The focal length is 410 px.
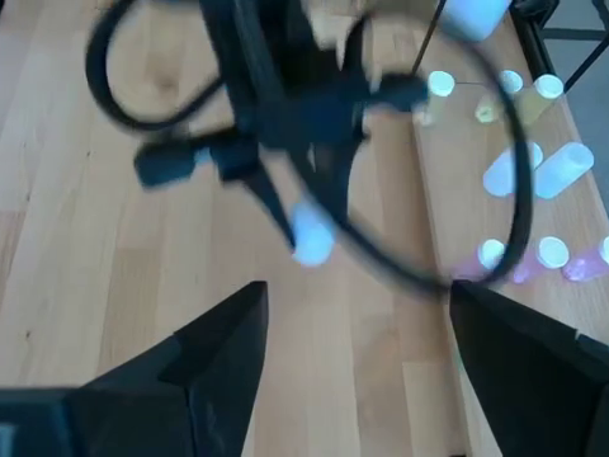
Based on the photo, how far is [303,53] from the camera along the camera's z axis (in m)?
0.201

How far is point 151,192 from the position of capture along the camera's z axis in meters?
0.455

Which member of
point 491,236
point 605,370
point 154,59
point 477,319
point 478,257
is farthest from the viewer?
point 154,59

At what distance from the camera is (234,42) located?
21.2 centimetres

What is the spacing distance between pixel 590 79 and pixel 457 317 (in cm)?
217.0

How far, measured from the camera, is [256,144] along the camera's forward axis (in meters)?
0.247

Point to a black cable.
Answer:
(99, 65)

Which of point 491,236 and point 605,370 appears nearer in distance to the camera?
point 605,370

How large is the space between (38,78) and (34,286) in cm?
26.7

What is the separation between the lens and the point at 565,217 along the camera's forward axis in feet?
1.382

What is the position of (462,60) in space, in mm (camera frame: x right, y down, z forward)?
(223, -237, 568)

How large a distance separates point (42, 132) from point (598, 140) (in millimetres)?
1881

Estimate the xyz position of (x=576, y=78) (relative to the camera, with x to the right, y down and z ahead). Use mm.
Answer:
(329, -182, 479)

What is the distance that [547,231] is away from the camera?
16.26 inches

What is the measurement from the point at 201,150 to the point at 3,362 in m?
0.304

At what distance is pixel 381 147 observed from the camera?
1.632 ft

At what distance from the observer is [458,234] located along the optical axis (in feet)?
1.335

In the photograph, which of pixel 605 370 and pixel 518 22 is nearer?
pixel 605 370
